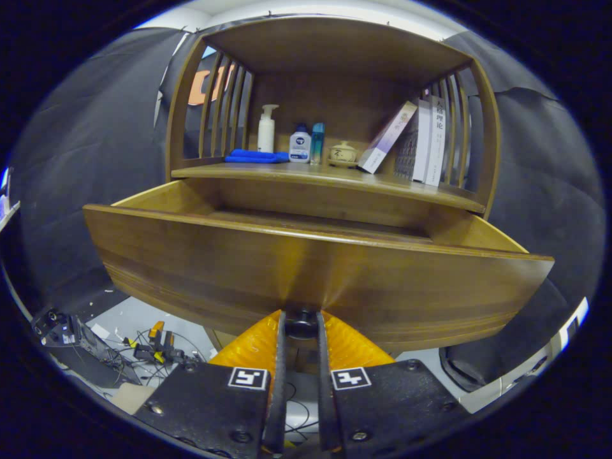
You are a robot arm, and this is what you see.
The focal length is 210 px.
Query: What is the depth separation between the worktop seen at (335, 180) and the white pump bottle seen at (267, 128), the farther of the two in cm? Format: JSON
Result: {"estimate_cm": 22.6}
Query: Report the depth value at the spot at (332, 194). (Unit: cm) Format: JSON
Result: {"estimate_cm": 43.4}
Query: Need to know the nearer one: the spot at (347, 201) or the small white bottle seen at (300, 144). Format: JSON
Result: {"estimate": "spot at (347, 201)"}
Query: nearer the camera? the small dark knob seen at (302, 324) or the small ceramic lidded pot seen at (343, 153)
Format: JSON
Result: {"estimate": "small dark knob"}
Query: Could you figure out which of the drawer seen at (245, 268) and the folded blue cloth seen at (257, 156) is farther away? Format: JSON
Result: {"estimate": "folded blue cloth"}
Query: ok so the spot at (185, 233) and the spot at (374, 147), which one is further away from the camera in this shot
Format: JSON
Result: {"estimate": "spot at (374, 147)"}
